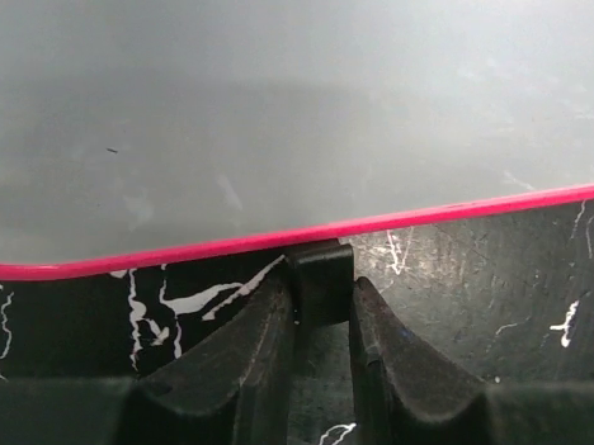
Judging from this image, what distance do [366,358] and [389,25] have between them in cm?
9.1

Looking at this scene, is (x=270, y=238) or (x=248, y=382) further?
(x=270, y=238)

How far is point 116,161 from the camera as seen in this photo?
14.5 cm

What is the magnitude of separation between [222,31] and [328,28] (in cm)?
2.7

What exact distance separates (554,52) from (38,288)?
0.16m

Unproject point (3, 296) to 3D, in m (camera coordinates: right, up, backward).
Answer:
(-0.078, -0.020, -0.150)

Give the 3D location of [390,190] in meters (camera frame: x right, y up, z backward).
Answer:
(0.027, 0.009, -0.156)

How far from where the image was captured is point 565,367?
179mm

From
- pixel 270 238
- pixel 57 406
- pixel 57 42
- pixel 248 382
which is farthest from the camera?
pixel 270 238

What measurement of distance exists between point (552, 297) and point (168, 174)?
12.5 cm

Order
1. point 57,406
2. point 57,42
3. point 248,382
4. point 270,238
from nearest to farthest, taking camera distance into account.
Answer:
1. point 57,406
2. point 248,382
3. point 57,42
4. point 270,238

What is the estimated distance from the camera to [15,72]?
5.31 inches

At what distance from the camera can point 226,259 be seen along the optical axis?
15.6 centimetres

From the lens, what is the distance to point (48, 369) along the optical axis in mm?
157

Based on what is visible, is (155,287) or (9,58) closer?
(9,58)

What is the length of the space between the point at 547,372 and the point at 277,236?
103mm

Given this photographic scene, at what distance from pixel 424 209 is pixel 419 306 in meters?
0.03

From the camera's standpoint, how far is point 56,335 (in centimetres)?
15.5

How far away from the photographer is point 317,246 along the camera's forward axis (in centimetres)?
15.6

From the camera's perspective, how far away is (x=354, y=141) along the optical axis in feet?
0.49

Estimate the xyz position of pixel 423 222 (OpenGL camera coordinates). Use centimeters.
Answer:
(3.8, 0.0, -16.1)

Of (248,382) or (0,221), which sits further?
(0,221)

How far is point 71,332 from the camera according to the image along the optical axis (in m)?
0.15
